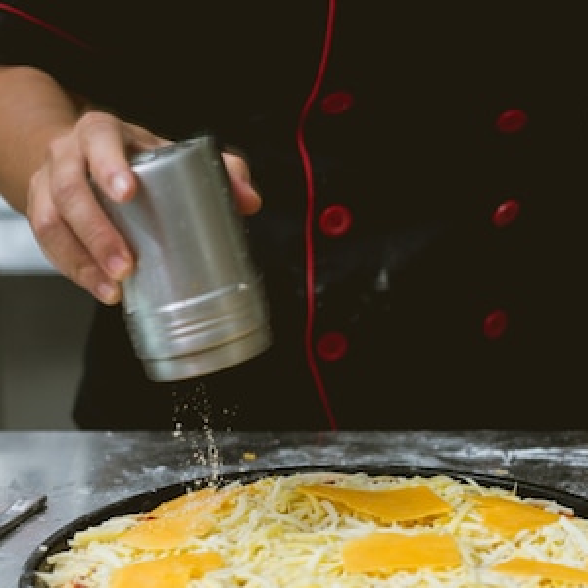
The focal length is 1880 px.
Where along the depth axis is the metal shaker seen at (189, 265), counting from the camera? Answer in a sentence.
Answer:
The metal shaker seen at (189, 265) sits about 97.8 cm away.
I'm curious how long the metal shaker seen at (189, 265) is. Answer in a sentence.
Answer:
It's 12.0 cm long.
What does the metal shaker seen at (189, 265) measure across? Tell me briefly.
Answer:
Something like 6.8 cm.
